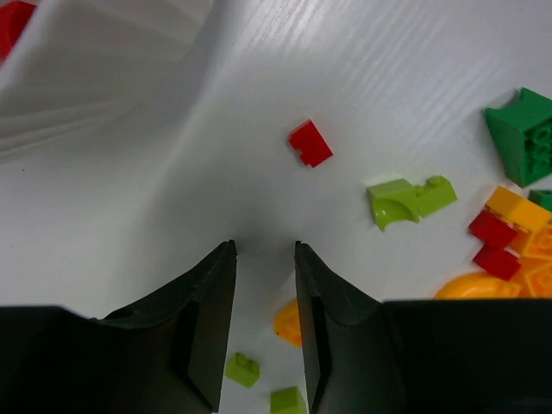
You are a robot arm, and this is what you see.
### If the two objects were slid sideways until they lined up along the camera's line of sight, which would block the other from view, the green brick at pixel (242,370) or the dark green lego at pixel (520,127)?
The dark green lego.

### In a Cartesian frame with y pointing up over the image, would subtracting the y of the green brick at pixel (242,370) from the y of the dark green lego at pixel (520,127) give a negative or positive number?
Positive.

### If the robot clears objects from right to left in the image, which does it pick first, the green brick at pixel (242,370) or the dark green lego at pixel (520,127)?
The dark green lego.

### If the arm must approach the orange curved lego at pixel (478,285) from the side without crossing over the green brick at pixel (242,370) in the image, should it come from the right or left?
Right.

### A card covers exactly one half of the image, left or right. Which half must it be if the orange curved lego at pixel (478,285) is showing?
Left.

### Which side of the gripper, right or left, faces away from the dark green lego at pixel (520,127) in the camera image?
Left.

